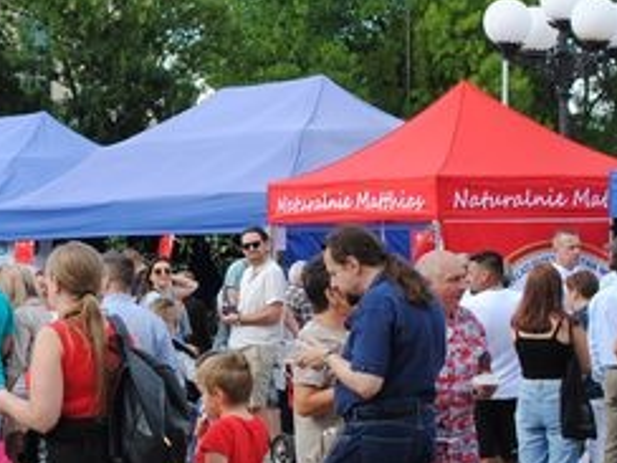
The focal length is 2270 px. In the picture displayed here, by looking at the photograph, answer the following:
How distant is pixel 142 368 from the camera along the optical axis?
8.11 m

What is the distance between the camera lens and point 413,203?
1934 centimetres

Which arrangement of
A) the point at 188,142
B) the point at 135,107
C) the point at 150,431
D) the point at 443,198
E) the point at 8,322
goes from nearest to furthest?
1. the point at 150,431
2. the point at 8,322
3. the point at 443,198
4. the point at 188,142
5. the point at 135,107

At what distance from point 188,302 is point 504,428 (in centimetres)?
581

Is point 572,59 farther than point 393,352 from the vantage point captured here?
Yes

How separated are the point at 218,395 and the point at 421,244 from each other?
10.9 meters

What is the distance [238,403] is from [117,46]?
40831 millimetres

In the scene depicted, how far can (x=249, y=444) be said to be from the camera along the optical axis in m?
9.14

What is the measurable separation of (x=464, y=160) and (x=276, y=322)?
4338mm

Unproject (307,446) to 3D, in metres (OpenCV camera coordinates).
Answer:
(-0.01, 1.03, 10.94)

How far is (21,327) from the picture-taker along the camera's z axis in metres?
15.7

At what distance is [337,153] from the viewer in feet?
75.5

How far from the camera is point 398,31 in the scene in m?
67.4

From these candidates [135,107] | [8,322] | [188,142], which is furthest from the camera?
[135,107]

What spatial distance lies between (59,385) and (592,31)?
13603 millimetres

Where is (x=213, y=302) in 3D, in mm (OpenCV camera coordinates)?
(-1125, 841, 27022)

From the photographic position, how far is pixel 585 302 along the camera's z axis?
16.1 m

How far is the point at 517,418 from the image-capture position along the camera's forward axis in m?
14.1

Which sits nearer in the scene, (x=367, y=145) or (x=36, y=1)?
(x=367, y=145)

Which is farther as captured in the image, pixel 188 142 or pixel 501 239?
pixel 188 142

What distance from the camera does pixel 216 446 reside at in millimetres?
8996

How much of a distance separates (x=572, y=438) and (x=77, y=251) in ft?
19.8

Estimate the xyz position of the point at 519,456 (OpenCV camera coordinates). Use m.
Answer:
(1.30, 1.39, 14.22)
